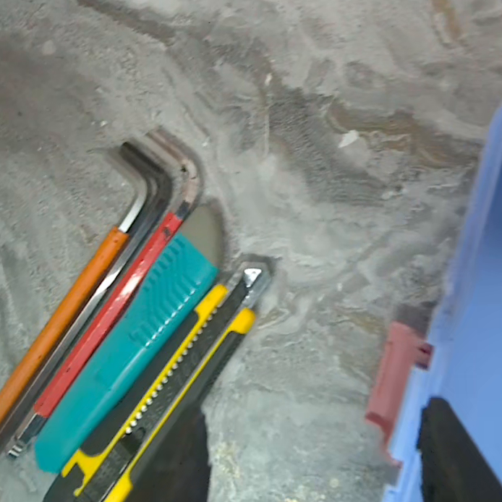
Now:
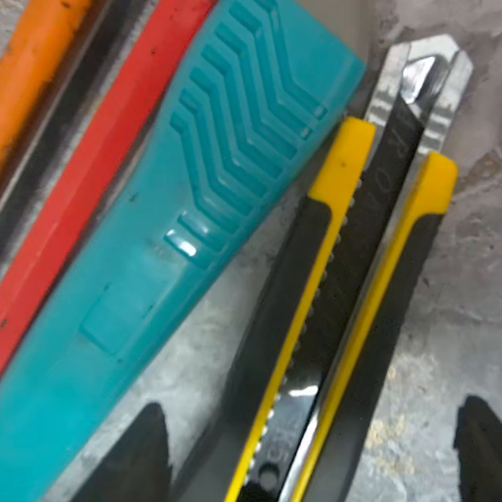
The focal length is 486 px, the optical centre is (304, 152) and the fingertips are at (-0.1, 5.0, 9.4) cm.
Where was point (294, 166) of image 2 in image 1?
[185, 306]
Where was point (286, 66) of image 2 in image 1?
[185, 267]
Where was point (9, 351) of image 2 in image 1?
[68, 384]
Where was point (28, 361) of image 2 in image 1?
[74, 390]
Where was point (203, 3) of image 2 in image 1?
[162, 242]
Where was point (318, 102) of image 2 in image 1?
[195, 281]
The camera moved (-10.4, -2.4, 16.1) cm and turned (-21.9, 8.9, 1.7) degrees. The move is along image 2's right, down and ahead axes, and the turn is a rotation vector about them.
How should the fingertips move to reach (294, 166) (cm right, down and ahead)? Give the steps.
Match in image 1: (185, 306)
Lens distortion: small
Corrected for the turn = (185, 306) rotated by (21.9, -8.9, -1.7) degrees = (110, 122)
Disparity in x = 110 - 294 = -184 px
Pixels from centre = 110 - 304 = -194 px
Depth = (focal length × move right - pixels from centre × move ahead) / disparity = (486 × (-10.4) - (-194) × 16.1) / (-184) = (-5054.4 - (-3123.4)) / (-184) = -1931 / (-184) = 10.5 cm
Right of the camera = (x - centre x) × depth / focal length = (294 - 304) × 10.5 / 486 = -0.2 cm
Down from the camera = (y - centre y) × depth / focal length = (166 - 152) × 10.5 / 486 = 0.3 cm
Offset = (right, down, depth) - fingertips = (-0.2, 0.3, 10.5) - (-0.1, 5.0, 9.4) = (-0.1, -4.7, 1.1) cm
Between the fingers? no
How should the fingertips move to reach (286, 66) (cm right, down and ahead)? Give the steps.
Match in image 1: (185, 267)
Lens distortion: small
Corrected for the turn = (185, 267) rotated by (21.9, -8.9, -1.7) degrees = (104, 84)
Disparity in x = 104 - 286 = -182 px
Pixels from centre = 104 - 304 = -200 px
Depth = (focal length × move right - pixels from centre × move ahead) / disparity = (486 × (-10.4) - (-200) × 16.1) / (-182) = (-5054.4 - (-3220)) / (-182) = -1834.4 / (-182) = 10.1 cm
Right of the camera = (x - centre x) × depth / focal length = (286 - 304) × 10.1 / 486 = -0.4 cm
Down from the camera = (y - centre y) × depth / focal length = (66 - 152) × 10.1 / 486 = -1.8 cm
Offset = (right, down, depth) - fingertips = (-0.4, -1.8, 10.1) - (-0.1, 5.0, 9.4) = (-0.3, -6.8, 0.7) cm
Between the fingers? no
